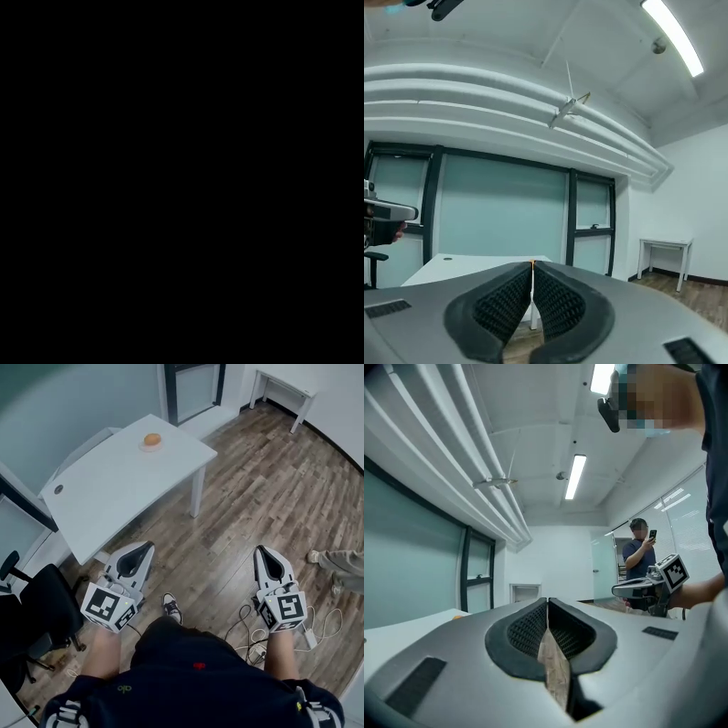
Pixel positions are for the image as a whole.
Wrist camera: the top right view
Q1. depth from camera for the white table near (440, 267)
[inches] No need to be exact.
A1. 25

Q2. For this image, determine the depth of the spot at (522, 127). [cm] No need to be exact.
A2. 144

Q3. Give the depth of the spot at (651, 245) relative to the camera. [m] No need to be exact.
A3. 2.12

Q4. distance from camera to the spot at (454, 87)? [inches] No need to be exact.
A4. 34

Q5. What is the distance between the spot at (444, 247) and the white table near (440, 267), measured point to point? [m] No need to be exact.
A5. 0.72

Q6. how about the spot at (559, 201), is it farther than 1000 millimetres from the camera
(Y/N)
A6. Y.

